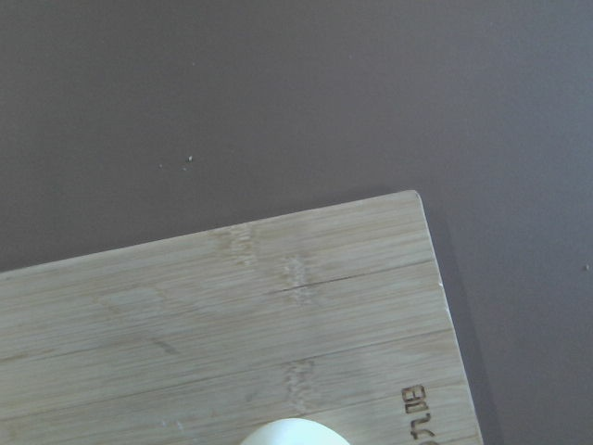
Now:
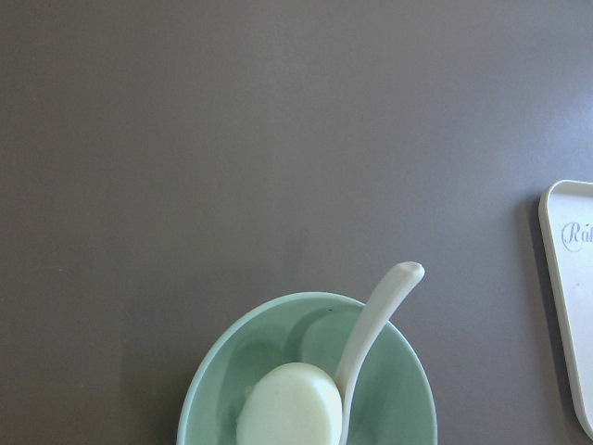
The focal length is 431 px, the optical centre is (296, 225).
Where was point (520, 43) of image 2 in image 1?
out of view
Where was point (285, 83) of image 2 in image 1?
out of view
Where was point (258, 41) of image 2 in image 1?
out of view
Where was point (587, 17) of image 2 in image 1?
out of view
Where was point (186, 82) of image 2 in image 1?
out of view
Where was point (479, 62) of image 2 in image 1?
out of view
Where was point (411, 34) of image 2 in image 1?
out of view
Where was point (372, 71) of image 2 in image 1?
out of view
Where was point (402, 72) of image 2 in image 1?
out of view
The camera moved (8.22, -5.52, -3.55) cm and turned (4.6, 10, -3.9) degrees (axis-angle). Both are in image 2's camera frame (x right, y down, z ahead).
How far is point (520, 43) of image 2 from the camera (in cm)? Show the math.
In image 1: out of view, so can't triangulate
Estimated depth ≈ 35.5 cm
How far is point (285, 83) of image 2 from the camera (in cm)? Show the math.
In image 1: out of view, so can't triangulate
Estimated depth ≈ 30.7 cm
